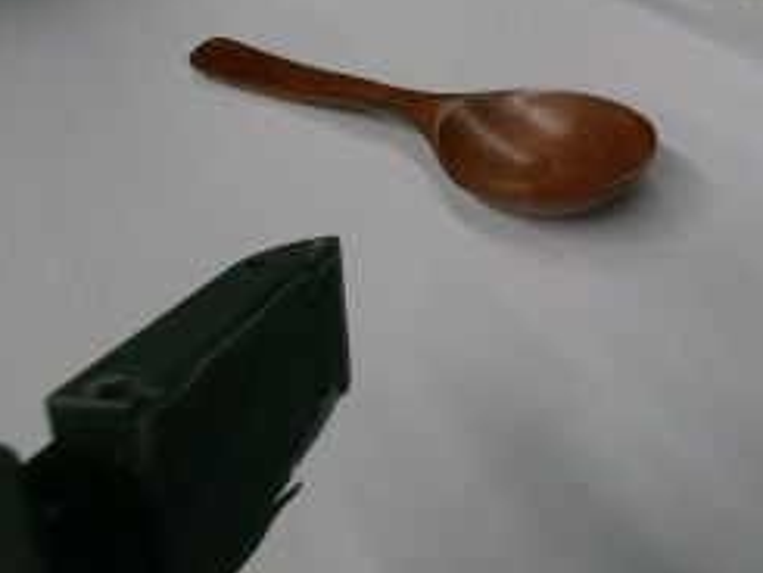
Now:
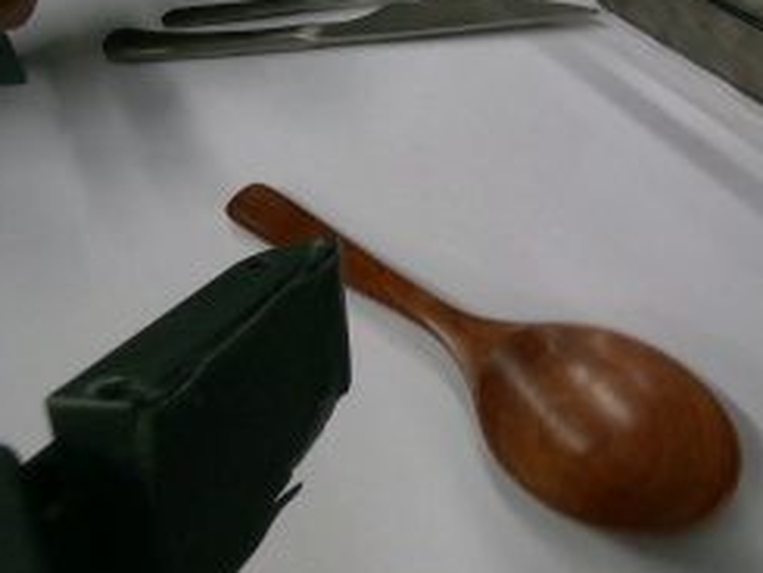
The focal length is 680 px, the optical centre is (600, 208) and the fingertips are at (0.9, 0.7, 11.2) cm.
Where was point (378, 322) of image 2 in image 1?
[342, 125]
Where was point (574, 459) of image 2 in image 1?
[523, 170]
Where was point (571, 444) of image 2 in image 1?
[519, 160]
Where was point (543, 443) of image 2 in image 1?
[497, 164]
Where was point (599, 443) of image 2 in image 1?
[542, 156]
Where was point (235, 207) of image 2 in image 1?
[196, 56]
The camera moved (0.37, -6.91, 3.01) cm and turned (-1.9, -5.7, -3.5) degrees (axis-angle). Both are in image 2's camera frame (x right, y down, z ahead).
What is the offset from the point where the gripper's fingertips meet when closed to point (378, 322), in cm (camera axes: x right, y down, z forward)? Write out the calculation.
Match in image 1: (342, 125)
Lens distortion: small
Corrected for the turn = (342, 125) rotated by (1.9, 5.7, 3.5) degrees = (422, 92)
Shift in y = 92 - 322 = -230 px
Pixels from centre = 92 - 208 = -116 px
Depth = (focal length * move down - pixels from centre * move ahead) / shift = (680 * (-6.91) - (-116) * 3.01) / (-230) = (-4698.8 - (-349.16)) / (-230) = -4349.64 / (-230) = 18.9 cm
Right of the camera = (x - centre x) * depth / focal length = (378 - 600) * 18.9 / 680 = -6.2 cm
Down from the camera = (y - centre y) * depth / focal length = (322 - 208) * 18.9 / 680 = 3.2 cm
From the fingertips = (right, down, depth) - fingertips = (-6.2, 3.2, 18.9) - (0.9, 0.7, 11.2) = (-7.1, 2.5, 7.7) cm
Between the fingers? no
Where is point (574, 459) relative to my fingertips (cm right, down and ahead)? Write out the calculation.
Match in image 1: (523, 170)
Lens distortion: small
Corrected for the turn = (523, 170) rotated by (1.9, 5.7, 3.5) degrees = (594, 145)
Shift in y = 145 - 459 = -314 px
Pixels from centre = 145 - 208 = -63 px
Depth = (focal length * move down - pixels from centre * move ahead) / shift = (680 * (-6.91) - (-63) * 3.01) / (-314) = (-4698.8 - (-189.63)) / (-314) = -4509.17 / (-314) = 14.4 cm
Right of the camera = (x - centre x) * depth / focal length = (574 - 600) * 14.4 / 680 = -0.6 cm
Down from the camera = (y - centre y) * depth / focal length = (459 - 208) * 14.4 / 680 = 5.3 cm
From the fingertips = (right, down, depth) - fingertips = (-0.6, 5.3, 14.4) - (0.9, 0.7, 11.2) = (-1.5, 4.6, 3.2) cm
Between the fingers? no
